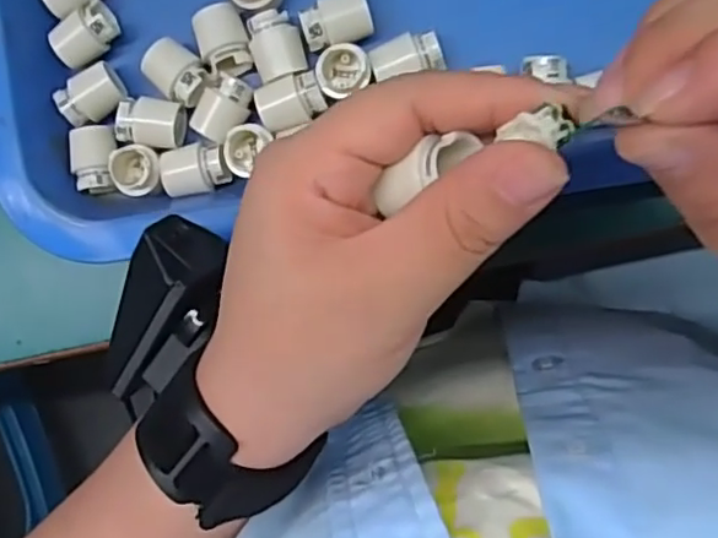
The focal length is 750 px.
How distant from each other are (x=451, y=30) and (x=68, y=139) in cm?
16.7

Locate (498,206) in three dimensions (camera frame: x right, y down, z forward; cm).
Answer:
(3.1, -1.4, 17.5)

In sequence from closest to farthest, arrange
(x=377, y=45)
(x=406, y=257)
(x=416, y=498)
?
(x=406, y=257) → (x=416, y=498) → (x=377, y=45)

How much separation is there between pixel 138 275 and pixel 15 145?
0.10 m

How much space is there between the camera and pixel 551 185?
0.561 ft

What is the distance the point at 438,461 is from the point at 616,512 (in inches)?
2.13

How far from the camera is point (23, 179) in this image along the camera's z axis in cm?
29.3

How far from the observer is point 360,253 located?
187 mm

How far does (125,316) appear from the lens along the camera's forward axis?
0.26 m

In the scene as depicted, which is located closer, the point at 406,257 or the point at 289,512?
the point at 406,257

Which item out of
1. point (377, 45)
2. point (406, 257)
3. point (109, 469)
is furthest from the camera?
point (377, 45)

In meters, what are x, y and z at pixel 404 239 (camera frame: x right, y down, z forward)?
(0.010, -0.007, 0.184)

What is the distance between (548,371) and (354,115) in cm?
16.0

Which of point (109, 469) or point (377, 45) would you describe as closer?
point (109, 469)

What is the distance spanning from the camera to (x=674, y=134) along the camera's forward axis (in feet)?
0.51

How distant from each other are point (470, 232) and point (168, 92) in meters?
0.18

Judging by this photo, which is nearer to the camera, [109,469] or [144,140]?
[109,469]

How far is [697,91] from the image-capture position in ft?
0.48

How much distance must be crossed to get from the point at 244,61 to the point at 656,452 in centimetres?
20.3

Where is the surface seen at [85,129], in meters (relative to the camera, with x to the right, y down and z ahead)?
(-0.119, -0.061, 0.312)

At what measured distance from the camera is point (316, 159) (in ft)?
0.62

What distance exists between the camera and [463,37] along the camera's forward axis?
30.5cm

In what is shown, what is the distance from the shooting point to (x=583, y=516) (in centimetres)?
20.4
